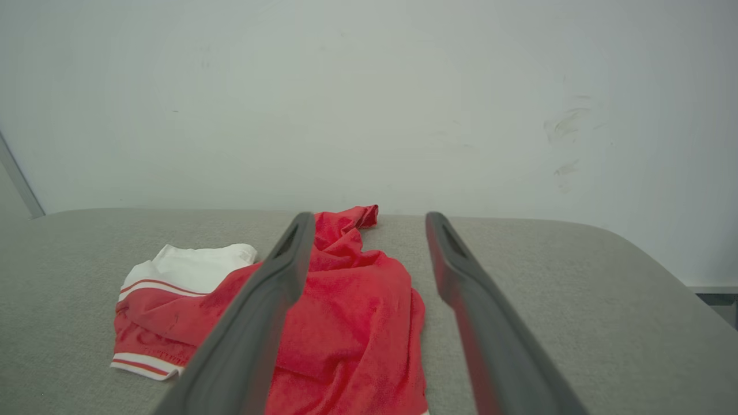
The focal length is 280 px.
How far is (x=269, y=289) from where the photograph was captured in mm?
76

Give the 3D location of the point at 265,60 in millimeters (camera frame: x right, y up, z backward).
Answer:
(-205, 292, -567)

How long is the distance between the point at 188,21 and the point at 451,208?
681mm

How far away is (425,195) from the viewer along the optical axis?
64.6cm

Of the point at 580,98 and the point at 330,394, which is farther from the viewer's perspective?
the point at 580,98

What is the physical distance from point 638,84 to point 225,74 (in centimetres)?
80.9

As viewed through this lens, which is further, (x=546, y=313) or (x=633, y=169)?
(x=633, y=169)

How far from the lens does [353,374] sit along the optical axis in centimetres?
19.3

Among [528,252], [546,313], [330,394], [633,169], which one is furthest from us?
[633,169]

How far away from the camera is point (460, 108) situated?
556 mm

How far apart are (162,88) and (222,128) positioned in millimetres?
155

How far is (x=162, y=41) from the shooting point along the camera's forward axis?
1.889ft

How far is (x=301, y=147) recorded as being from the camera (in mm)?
635

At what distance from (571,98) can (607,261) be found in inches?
13.38

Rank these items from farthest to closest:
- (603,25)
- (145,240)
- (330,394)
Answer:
(603,25) > (145,240) > (330,394)

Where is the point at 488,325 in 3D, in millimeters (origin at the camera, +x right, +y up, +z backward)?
(29, -29, -65)

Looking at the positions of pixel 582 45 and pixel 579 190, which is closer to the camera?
pixel 582 45

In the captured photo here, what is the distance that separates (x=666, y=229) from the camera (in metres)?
0.605

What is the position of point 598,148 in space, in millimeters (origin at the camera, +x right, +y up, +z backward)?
(469, 111, -551)

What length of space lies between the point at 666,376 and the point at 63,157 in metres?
1.237

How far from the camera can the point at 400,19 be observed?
1.660ft

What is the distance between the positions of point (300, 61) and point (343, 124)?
5.81 inches

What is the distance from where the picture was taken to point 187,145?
0.671 meters
